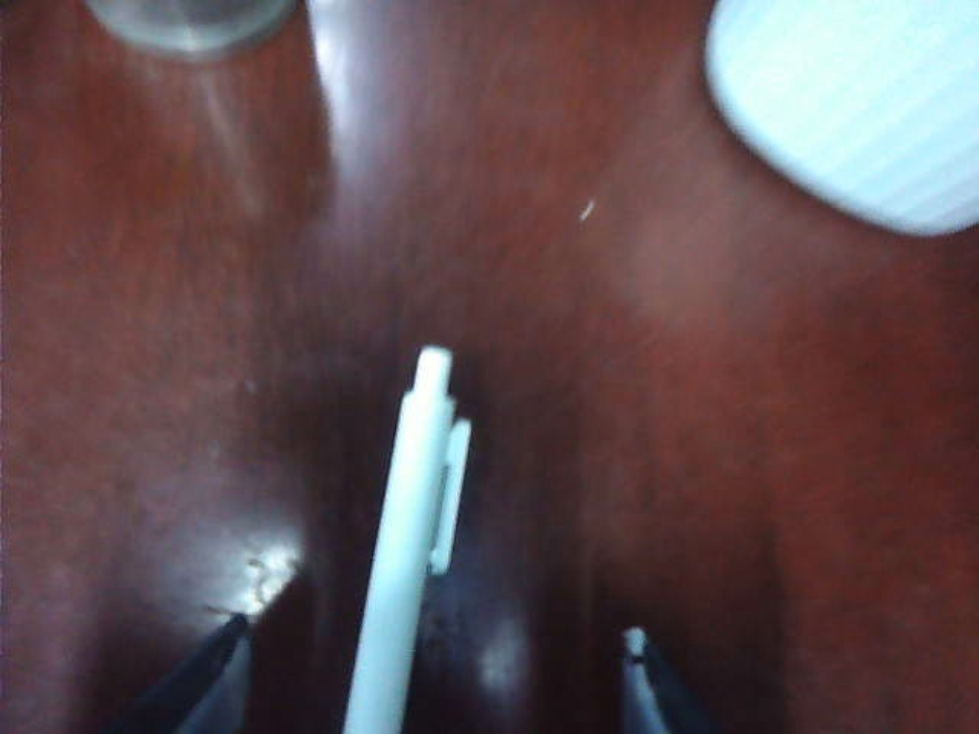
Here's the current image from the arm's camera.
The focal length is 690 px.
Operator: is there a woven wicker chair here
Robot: No.
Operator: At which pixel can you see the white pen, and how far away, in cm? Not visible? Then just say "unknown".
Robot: [403, 568], 11.5cm
